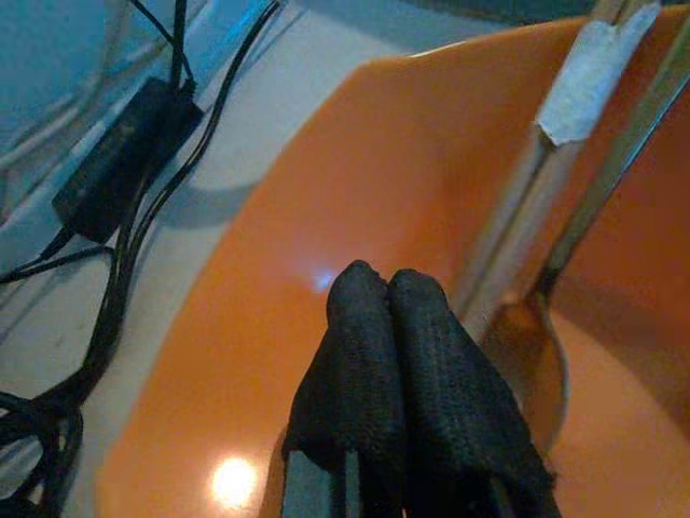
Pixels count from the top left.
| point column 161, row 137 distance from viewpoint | 32.4cm. |
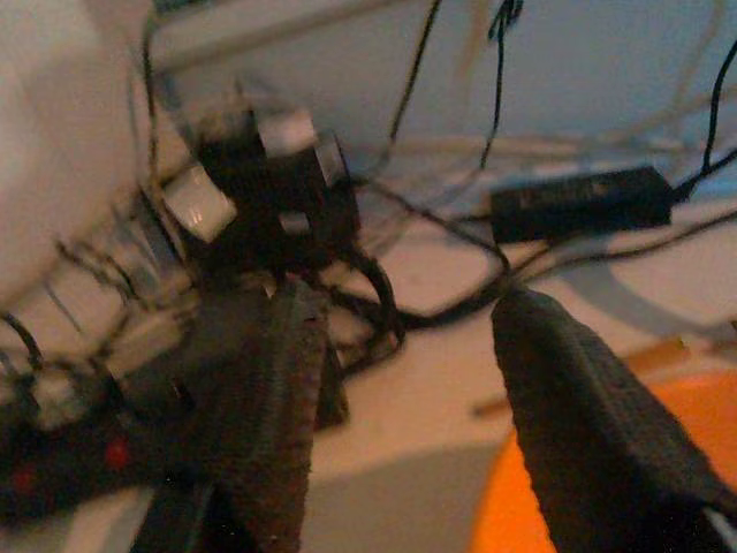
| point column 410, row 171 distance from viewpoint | 44.8cm. |
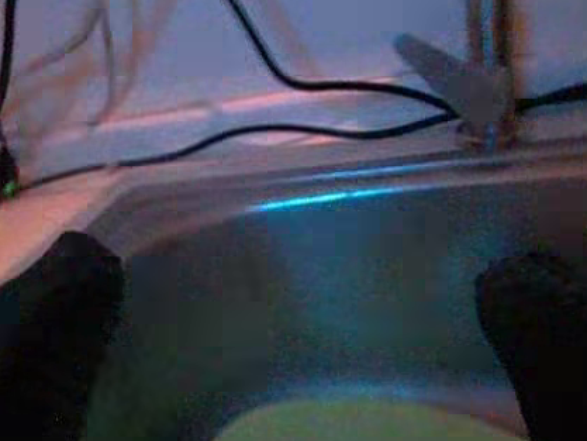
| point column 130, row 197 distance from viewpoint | 40.5cm. |
